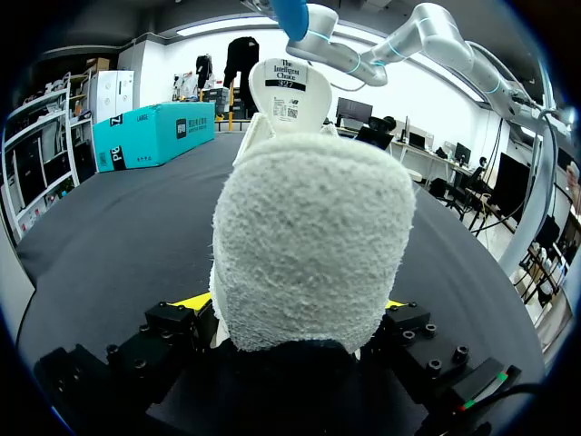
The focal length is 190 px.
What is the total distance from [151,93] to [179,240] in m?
3.807

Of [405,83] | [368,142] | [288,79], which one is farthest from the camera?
[405,83]

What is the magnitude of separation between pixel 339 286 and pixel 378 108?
3595 millimetres

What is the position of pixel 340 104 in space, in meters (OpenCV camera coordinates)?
(0.835, -1.905, 2.571)

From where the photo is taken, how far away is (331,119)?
2.729 m

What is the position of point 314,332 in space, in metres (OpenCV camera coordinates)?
(0.008, 0.035, 0.053)

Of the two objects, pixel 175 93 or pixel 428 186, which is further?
pixel 428 186

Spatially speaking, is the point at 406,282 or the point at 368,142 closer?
the point at 406,282

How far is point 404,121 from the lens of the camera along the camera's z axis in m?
2.679

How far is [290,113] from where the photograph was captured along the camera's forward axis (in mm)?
137

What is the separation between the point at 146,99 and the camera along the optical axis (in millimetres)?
2106

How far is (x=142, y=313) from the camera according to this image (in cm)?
9.8

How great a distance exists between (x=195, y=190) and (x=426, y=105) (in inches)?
164.17

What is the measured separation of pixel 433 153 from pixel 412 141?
1.684 feet

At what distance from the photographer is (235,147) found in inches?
21.85

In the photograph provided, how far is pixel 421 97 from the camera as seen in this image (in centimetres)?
238.4

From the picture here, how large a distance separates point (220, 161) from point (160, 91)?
3.618 m

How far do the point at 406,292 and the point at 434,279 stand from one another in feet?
0.168

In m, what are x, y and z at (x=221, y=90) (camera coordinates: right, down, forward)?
(-0.977, -1.935, 2.190)

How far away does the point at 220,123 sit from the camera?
94.36 inches

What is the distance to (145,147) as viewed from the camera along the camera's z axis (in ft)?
1.123

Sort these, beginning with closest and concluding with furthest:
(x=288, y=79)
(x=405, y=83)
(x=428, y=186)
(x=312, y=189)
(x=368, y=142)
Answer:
(x=312, y=189), (x=288, y=79), (x=368, y=142), (x=405, y=83), (x=428, y=186)

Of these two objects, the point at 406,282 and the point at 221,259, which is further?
the point at 406,282
